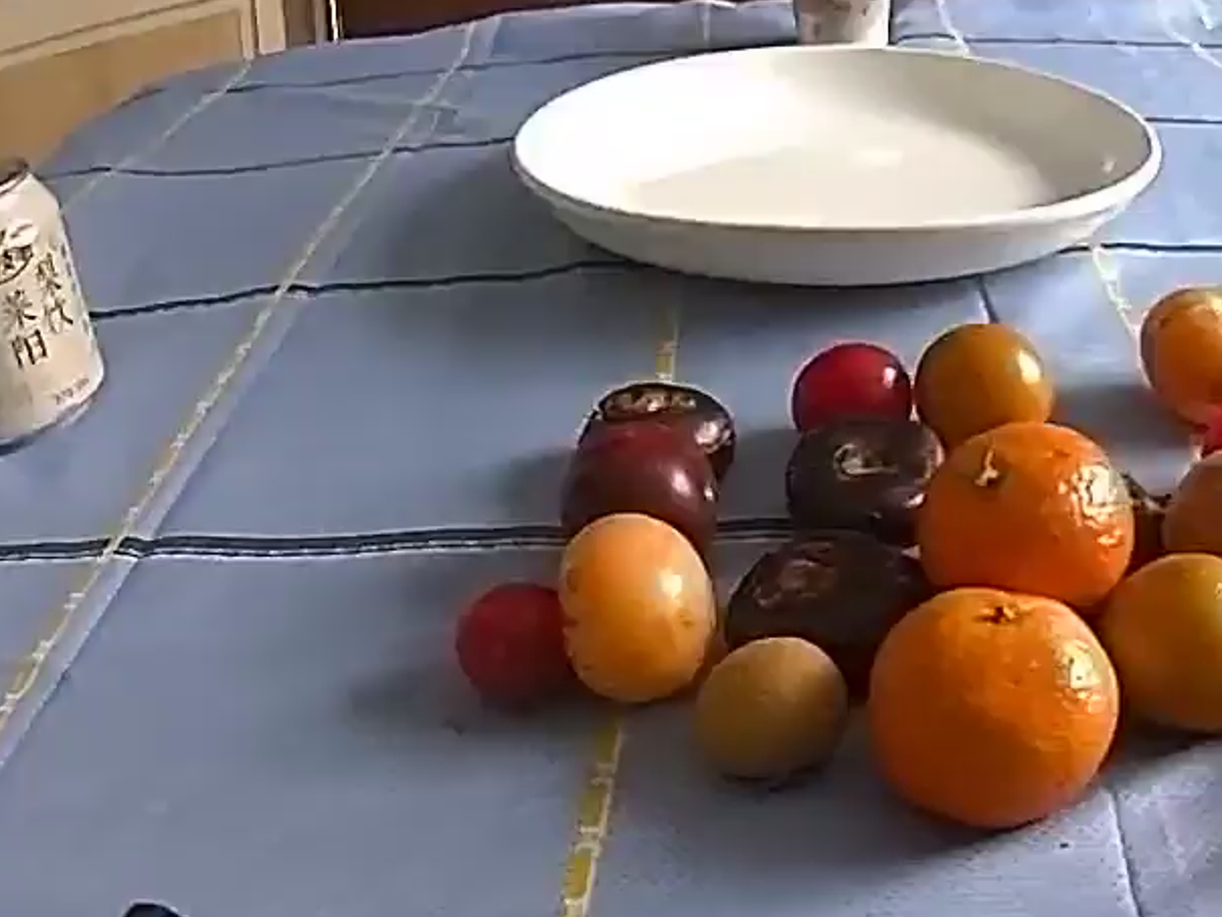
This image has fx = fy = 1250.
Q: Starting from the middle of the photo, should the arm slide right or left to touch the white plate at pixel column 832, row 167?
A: right
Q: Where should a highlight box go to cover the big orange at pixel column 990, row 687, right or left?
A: right
